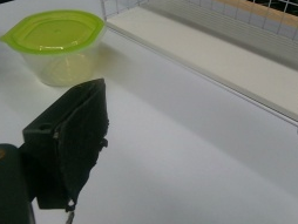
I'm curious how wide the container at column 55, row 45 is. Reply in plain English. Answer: It's about 0.100 m across.
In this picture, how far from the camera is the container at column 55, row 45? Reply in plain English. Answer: Its depth is about 0.278 m.
